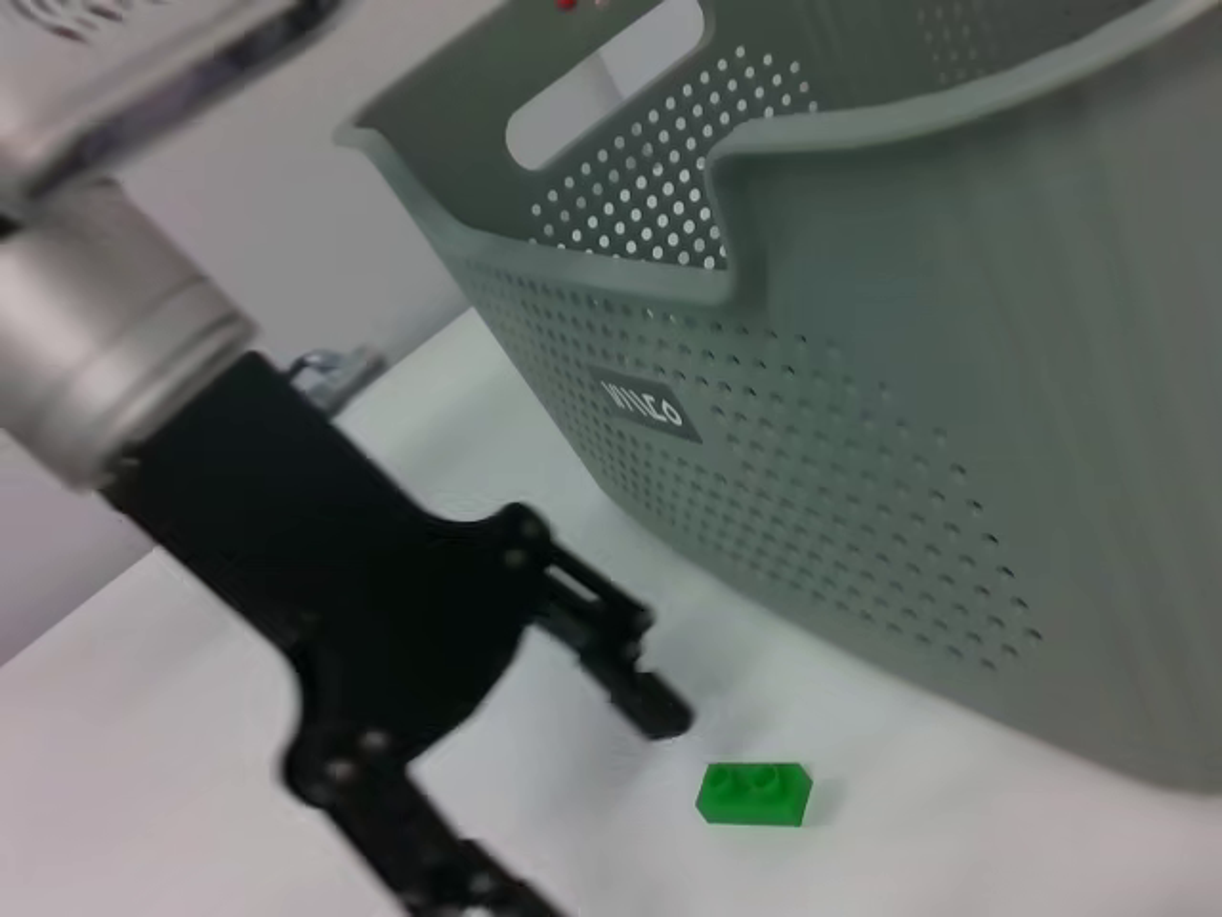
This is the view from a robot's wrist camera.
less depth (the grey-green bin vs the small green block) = grey-green bin
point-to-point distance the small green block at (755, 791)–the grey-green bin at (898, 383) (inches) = 6
